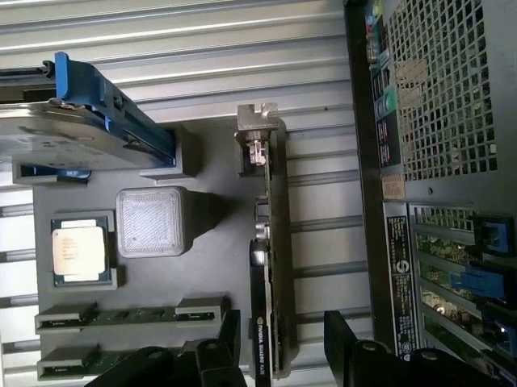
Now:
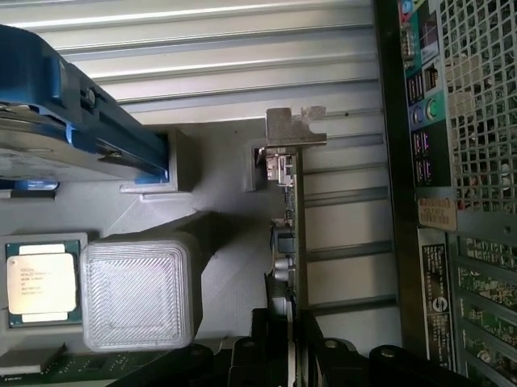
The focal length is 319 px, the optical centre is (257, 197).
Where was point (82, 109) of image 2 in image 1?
[115, 108]
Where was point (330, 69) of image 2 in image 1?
[310, 72]
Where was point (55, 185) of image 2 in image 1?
[87, 175]
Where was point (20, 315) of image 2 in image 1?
[62, 276]
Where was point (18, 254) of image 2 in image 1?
[60, 228]
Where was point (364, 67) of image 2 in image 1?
[340, 69]
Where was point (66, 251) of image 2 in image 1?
[97, 225]
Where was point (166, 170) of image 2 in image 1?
[174, 158]
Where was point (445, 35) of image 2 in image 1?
[393, 43]
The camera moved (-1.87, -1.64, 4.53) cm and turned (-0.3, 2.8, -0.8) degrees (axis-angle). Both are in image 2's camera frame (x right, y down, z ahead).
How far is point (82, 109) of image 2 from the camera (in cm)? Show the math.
Same point in image 1: (115, 108)
Lens distortion: small
Corrected for the turn = (115, 108) rotated by (0.3, -2.8, 0.8) degrees = (97, 102)
Disparity in x = 97 − 82 = 15 px
Pixels from centre = 97 − 257 = -160 px
Depth = (focal length × move right − pixels from centre × move ahead) ÷ disparity = (319 × (-1.87) − (-160) × 4.53) ÷ 15 = (-596.53 − (-724.8)) ÷ 15 = 128.27 ÷ 15 = 8.6 cm
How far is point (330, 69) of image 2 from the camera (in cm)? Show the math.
Same point in image 1: (310, 72)
Lens distortion: small
Corrected for the turn = (310, 72) rotated by (0.3, -2.8, 0.8) degrees = (296, 72)
Disparity in x = 296 − 330 = -34 px
Pixels from centre = 296 − 257 = 39 px
Depth = (focal length × move right − pixels from centre × move ahead) ÷ disparity = (319 × (-1.87) − 39 × 4.53) ÷ (-34) = (-596.53 − 176.67) ÷ (-34) = -773.2 ÷ (-34) = 22.7 cm
